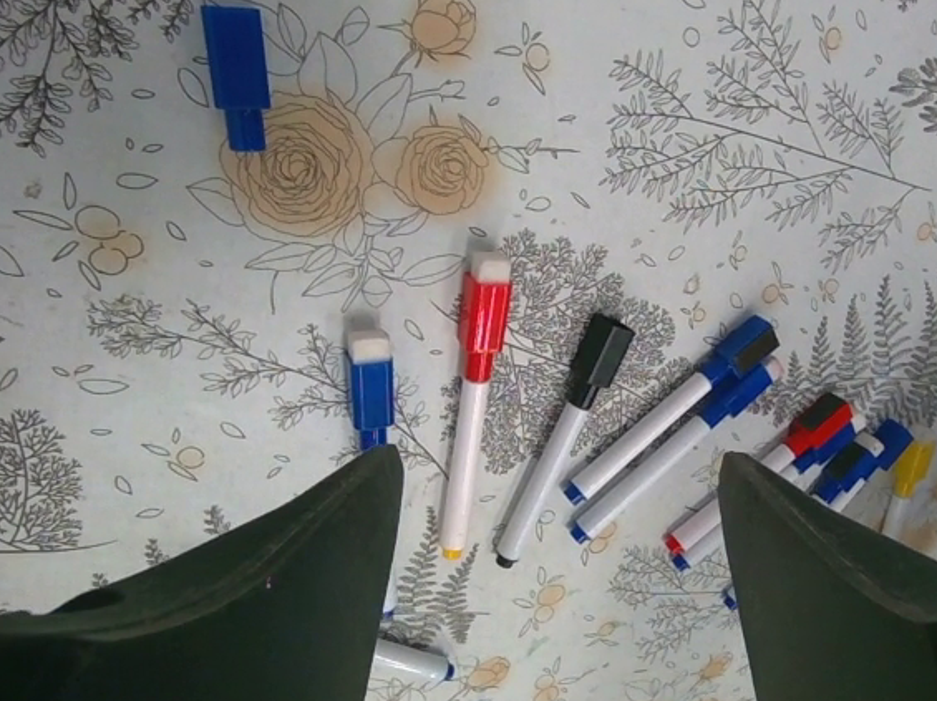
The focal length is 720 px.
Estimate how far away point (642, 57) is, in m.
0.23
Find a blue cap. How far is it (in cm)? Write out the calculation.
Location: (231, 24)
Edges: (211, 80), (265, 73)
Apparent span = √((265 - 211)² + (80 - 73)²) = 54 px
Actual span ≈ 1.2 cm
Distance from the camera = focal length × actual span / apparent span = 720 × 1.2 / 54 = 16.0 cm
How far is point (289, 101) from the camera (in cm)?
18.7
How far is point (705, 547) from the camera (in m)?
0.33
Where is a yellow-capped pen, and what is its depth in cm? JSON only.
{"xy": [914, 463], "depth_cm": 37.3}
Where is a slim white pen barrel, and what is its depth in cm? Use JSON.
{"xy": [543, 481], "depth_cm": 26.8}
